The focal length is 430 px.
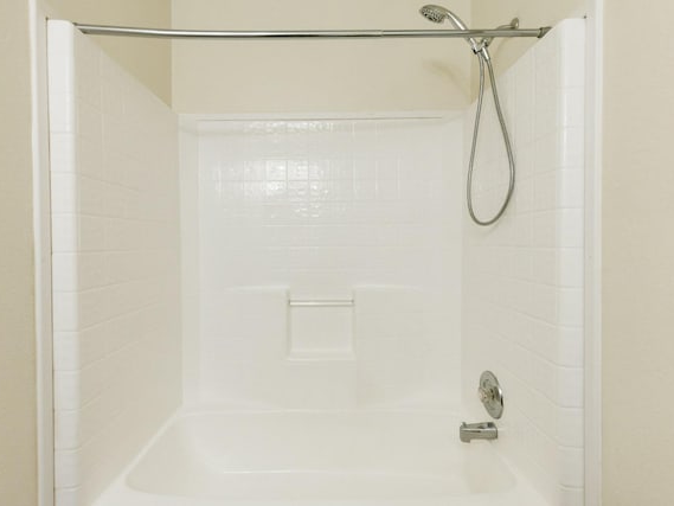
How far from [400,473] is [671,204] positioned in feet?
4.74

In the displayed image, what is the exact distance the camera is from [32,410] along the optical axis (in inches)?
39.9

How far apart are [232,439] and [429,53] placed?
1943mm

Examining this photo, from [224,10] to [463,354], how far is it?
6.35 feet

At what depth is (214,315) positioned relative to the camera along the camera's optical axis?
1.98m

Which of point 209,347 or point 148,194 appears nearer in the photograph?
point 148,194

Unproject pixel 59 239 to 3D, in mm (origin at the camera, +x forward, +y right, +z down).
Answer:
(1087, -716, -34)

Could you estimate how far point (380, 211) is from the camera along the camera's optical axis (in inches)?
78.4

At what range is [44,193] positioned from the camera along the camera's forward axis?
1.05 metres

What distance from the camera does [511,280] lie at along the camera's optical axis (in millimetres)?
1399

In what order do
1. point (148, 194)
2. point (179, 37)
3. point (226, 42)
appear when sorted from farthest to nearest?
1. point (226, 42)
2. point (148, 194)
3. point (179, 37)

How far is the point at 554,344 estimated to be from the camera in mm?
1112

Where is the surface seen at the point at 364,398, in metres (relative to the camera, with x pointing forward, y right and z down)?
(1.94, 0.12, 0.66)

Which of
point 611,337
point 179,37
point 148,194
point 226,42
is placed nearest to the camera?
point 611,337

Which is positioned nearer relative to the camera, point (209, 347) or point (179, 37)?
point (179, 37)

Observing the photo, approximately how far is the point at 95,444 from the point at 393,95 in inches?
70.1

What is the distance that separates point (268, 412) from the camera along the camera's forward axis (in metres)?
1.86

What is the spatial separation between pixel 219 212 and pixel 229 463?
110 cm

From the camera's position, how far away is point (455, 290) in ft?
6.55

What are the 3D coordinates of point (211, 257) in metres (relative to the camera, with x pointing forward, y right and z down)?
(1.99, -0.59, 0.02)

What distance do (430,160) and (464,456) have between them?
1268 mm

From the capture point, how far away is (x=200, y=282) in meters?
1.99

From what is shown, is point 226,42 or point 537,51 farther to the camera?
point 226,42
